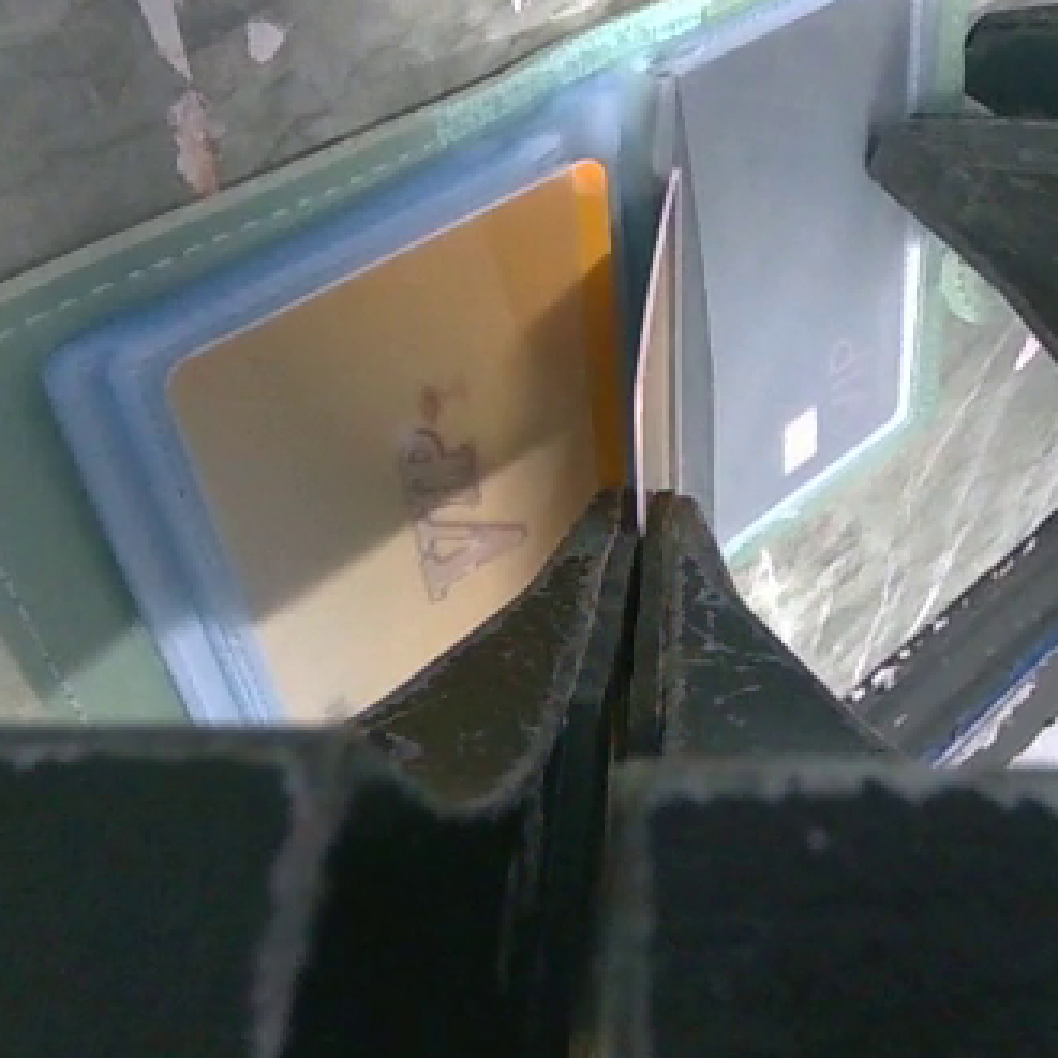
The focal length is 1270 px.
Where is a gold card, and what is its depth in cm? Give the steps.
Location: (400, 438)
Edges: (228, 557), (620, 362)
Span in pixels = sqrt((620 - 228)^2 + (557 - 362)^2) = 438 px
True span: about 5.5 cm
Distance from the camera = focal length * true span / span in pixels = 1270 * 5.5 / 438 = 15.9 cm
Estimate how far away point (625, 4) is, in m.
0.153
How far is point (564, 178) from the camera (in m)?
0.150
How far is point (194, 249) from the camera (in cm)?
12.4
